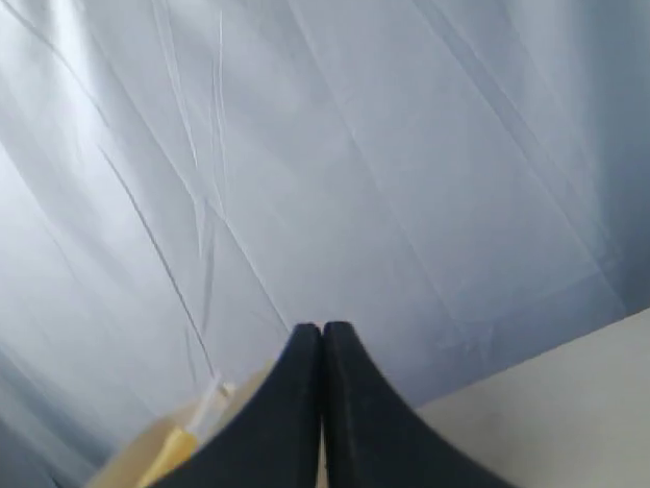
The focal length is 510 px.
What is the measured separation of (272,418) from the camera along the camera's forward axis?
0.078 metres

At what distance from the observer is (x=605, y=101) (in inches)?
27.14

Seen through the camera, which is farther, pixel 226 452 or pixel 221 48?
pixel 221 48

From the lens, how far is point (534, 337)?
0.780 m

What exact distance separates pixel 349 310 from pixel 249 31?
45.3cm

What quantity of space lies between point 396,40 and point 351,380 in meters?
0.706

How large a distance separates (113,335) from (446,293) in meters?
0.578

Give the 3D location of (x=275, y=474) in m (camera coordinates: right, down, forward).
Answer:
(-0.006, 0.028, 0.063)

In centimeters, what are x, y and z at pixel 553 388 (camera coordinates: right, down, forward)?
(26.0, 16.4, 59.9)

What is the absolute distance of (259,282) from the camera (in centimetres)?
84.5

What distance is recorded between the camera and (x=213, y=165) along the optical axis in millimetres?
820

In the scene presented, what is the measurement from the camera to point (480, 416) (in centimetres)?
62.1

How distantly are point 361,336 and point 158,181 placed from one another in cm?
41.6

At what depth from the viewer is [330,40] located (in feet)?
2.402

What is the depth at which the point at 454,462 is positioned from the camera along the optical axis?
66 millimetres

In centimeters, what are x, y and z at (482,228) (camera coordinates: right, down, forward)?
(23.2, -2.2, 75.7)

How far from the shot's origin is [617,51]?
0.669 meters

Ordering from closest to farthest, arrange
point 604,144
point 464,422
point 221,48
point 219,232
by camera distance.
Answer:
point 464,422 → point 604,144 → point 221,48 → point 219,232

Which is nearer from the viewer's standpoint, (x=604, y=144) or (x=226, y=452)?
(x=226, y=452)

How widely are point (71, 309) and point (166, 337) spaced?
0.611 ft

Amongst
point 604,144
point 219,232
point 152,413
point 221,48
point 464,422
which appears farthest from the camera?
point 152,413

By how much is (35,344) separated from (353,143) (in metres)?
0.691
